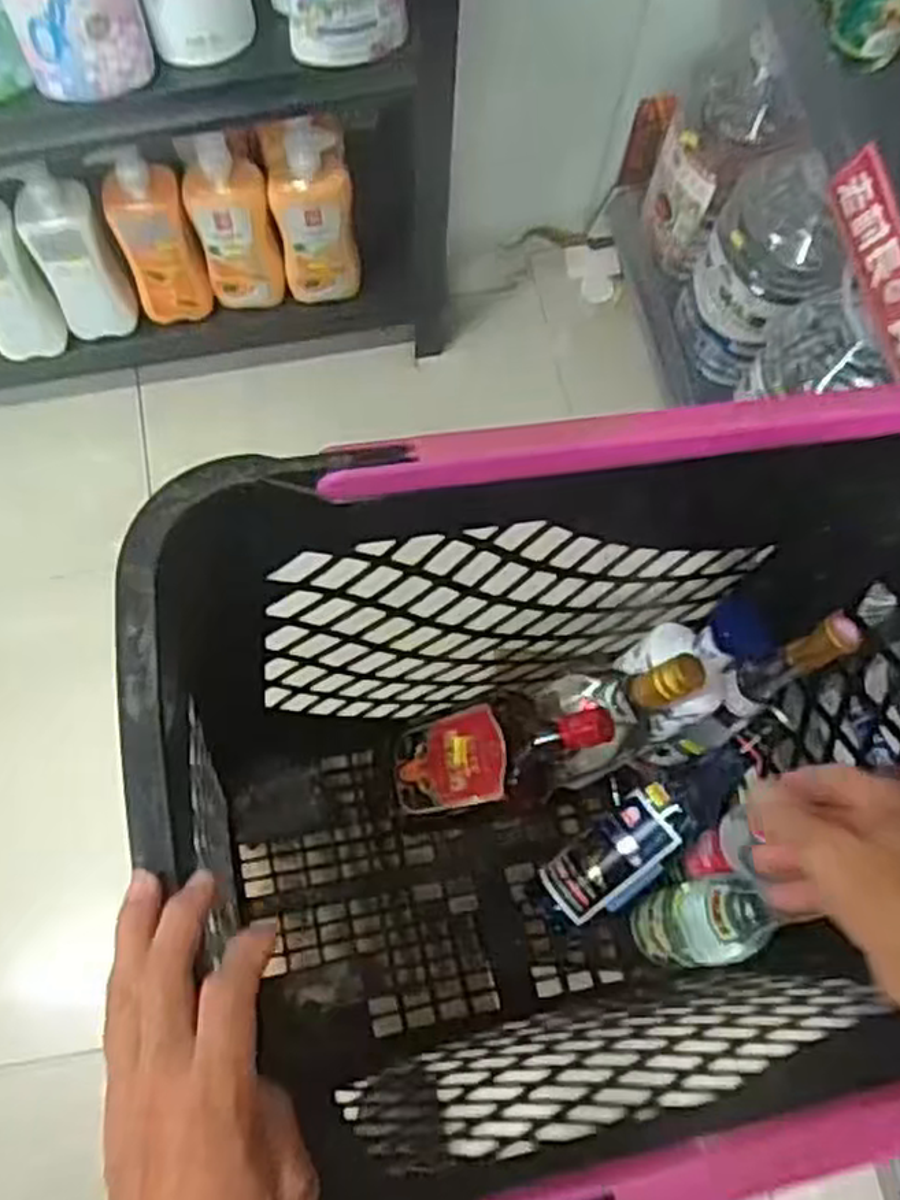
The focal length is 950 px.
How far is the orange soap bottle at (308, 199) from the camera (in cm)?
111.3
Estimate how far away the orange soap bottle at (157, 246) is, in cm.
111.3
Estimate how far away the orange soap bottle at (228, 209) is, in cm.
111.5
